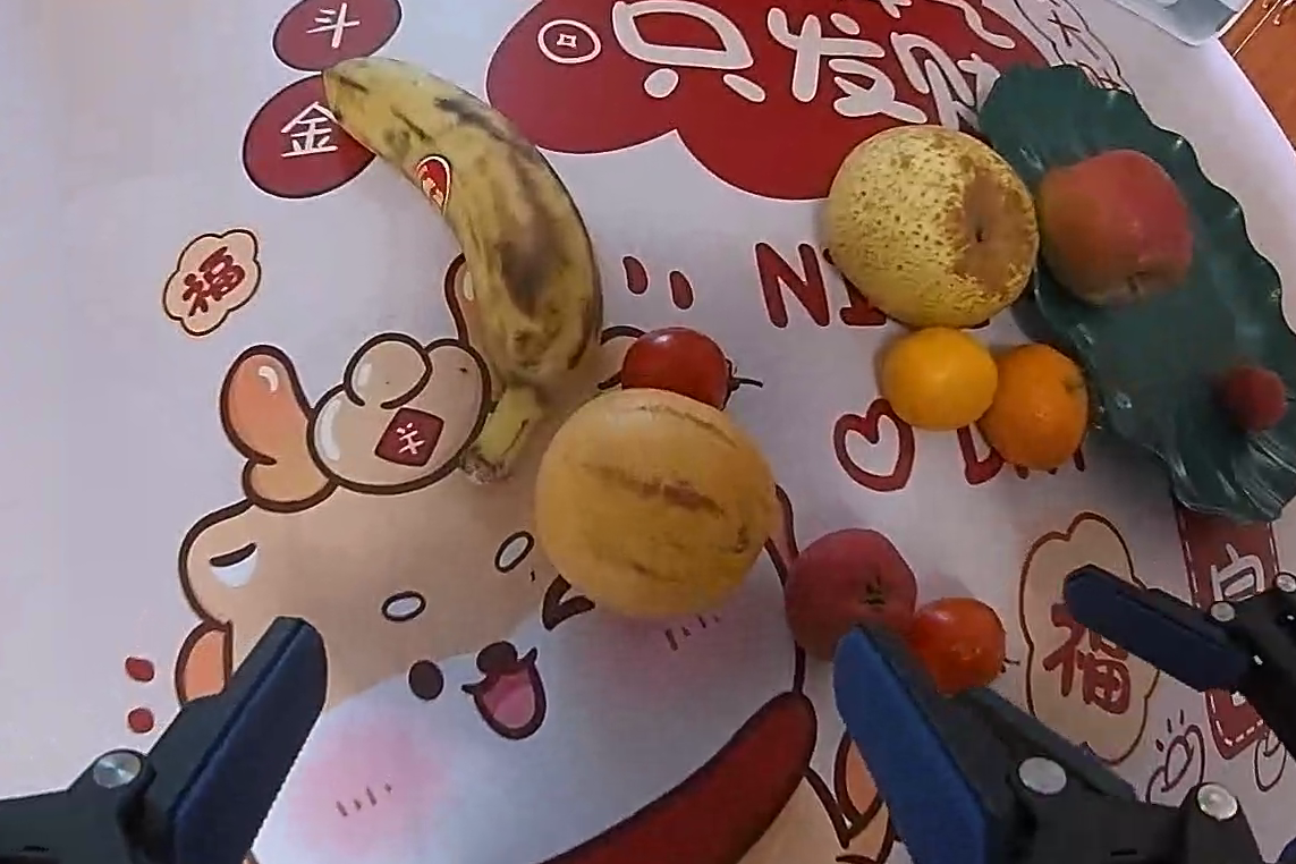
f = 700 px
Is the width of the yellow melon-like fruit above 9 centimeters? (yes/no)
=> no
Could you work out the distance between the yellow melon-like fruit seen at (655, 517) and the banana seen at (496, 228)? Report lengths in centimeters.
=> 8.9 centimeters
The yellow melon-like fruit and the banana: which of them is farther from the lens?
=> the banana
